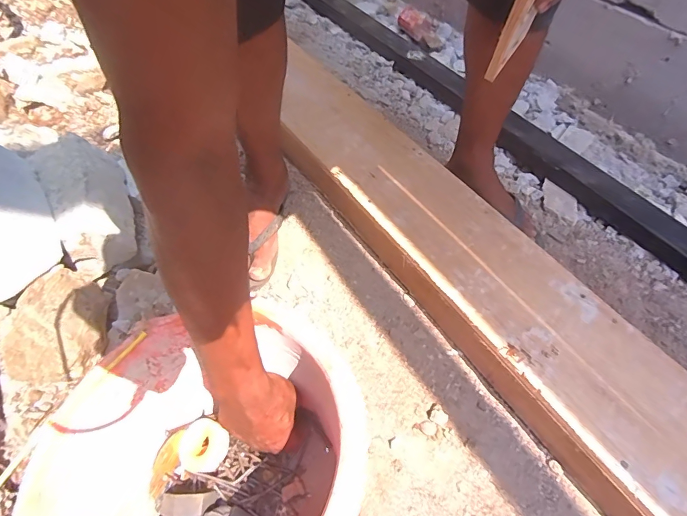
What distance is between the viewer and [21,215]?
18.26 inches

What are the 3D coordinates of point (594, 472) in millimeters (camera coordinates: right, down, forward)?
(277, 236, 432)

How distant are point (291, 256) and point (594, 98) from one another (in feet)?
2.51

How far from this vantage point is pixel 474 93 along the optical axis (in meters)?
0.58

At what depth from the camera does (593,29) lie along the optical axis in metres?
0.82

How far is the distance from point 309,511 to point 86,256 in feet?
1.48

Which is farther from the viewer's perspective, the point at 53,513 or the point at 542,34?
the point at 542,34

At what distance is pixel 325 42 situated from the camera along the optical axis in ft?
3.75

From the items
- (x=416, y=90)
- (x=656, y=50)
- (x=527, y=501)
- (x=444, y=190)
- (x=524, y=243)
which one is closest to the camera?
(x=527, y=501)

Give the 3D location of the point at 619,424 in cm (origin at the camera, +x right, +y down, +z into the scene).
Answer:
(30.9, 18.7, 43.9)

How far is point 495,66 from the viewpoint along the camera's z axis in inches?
18.70

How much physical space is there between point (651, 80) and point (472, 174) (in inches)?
17.78

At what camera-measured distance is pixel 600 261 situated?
0.67 m

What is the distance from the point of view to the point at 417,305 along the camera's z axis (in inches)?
23.58

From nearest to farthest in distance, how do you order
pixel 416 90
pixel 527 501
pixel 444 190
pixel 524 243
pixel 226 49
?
pixel 226 49 < pixel 527 501 < pixel 524 243 < pixel 444 190 < pixel 416 90

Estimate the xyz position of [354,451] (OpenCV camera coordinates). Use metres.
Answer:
(0.008, 0.149, 0.303)

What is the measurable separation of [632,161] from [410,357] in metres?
0.69

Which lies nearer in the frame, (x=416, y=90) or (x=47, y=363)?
(x=47, y=363)

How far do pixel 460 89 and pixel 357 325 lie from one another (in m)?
0.65

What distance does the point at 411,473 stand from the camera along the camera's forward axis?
0.46 meters

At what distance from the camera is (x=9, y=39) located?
41.75 inches

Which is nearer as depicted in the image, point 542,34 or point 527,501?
point 527,501

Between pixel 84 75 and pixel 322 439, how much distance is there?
0.95 metres
